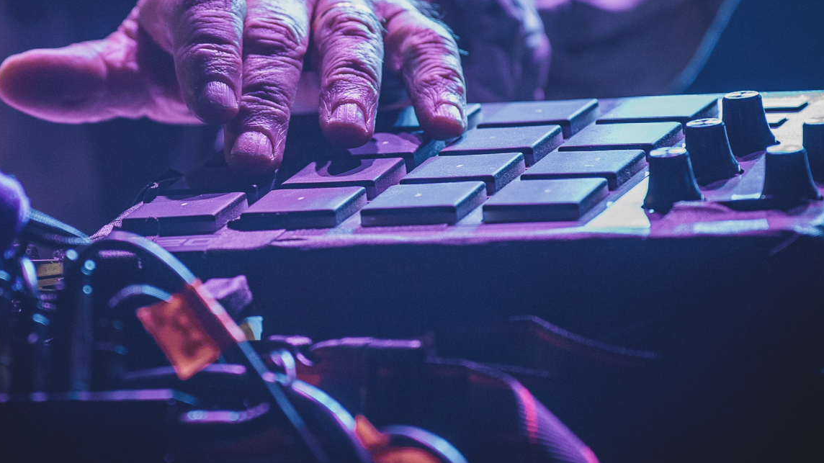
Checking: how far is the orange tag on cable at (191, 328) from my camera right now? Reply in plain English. The camera sees the orange tag on cable at (191, 328) at a depth of 346 millimeters.
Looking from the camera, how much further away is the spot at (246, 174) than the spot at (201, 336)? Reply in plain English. Relative to the camera, the spot at (246, 174) is deeper than the spot at (201, 336) by 148 millimeters.
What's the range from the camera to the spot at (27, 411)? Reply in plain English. The photo places the spot at (27, 411) at a depth of 343 millimeters.
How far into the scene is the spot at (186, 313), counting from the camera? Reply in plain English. The spot at (186, 313) is at a depth of 345 millimeters.
